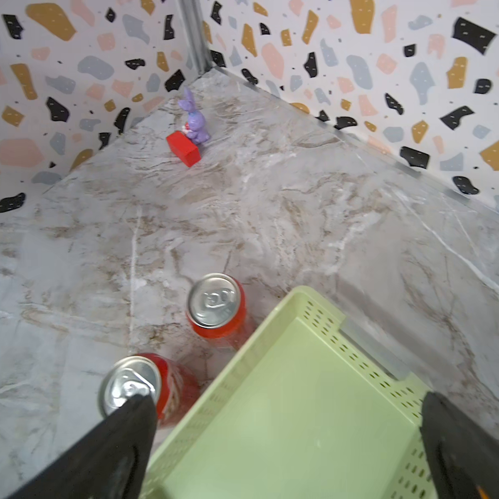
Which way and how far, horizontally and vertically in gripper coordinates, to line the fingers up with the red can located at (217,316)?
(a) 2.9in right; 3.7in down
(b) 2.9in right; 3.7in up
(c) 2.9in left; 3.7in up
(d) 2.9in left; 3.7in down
(d) 2.9in left; 3.7in down
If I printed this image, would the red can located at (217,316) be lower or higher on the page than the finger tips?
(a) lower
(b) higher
(b) higher
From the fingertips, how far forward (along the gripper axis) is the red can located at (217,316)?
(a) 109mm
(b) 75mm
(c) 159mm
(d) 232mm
(c) 159mm
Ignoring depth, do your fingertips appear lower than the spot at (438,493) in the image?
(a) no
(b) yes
(a) no
